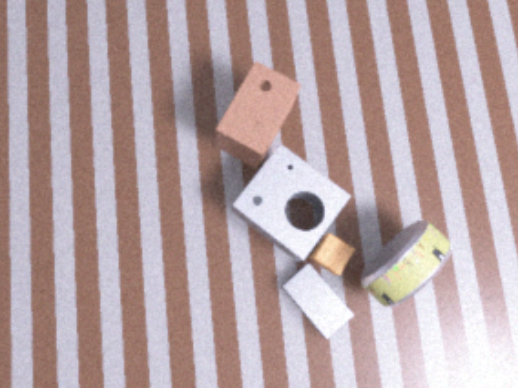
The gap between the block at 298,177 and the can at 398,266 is 5.4 centimeters.
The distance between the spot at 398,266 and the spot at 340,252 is 6.7 centimeters.
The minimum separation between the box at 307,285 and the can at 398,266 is 2.6 centimeters.
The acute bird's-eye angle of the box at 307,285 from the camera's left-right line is 49°.
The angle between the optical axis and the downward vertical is 9°.
